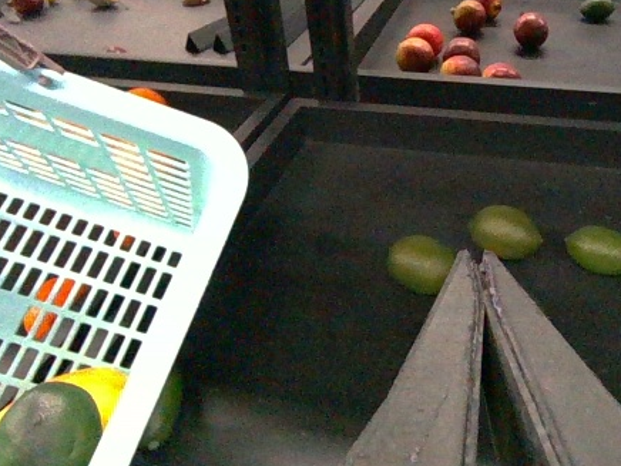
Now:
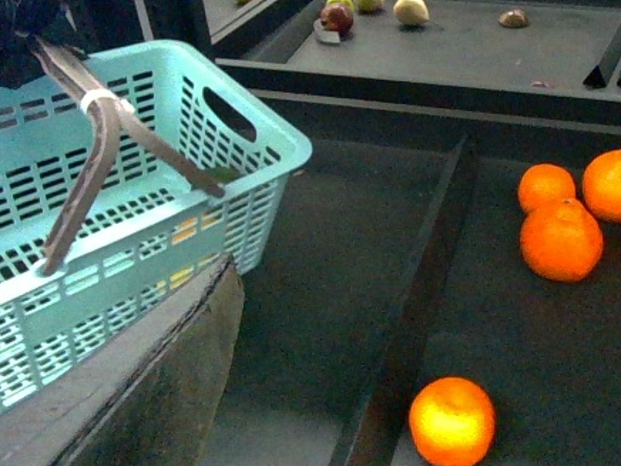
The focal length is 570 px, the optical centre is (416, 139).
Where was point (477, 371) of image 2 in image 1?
hidden
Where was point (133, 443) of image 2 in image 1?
on the gripper
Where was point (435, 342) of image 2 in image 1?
hidden
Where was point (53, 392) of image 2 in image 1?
on the gripper
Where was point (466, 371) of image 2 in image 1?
hidden
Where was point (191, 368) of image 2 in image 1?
on the gripper
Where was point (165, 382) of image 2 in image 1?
on the gripper
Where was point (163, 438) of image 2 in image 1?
on the gripper
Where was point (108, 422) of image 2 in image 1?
on the gripper
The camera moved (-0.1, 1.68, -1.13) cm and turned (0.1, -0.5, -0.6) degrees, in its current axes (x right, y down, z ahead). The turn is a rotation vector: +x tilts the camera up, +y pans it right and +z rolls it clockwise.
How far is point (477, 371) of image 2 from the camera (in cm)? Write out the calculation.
Match in image 1: hidden, so can't triangulate
Depth ≈ 58.0 cm
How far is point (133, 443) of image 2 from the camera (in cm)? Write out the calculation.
Match in image 1: it moves with the camera, so can't triangulate
Depth ≈ 7.2 cm
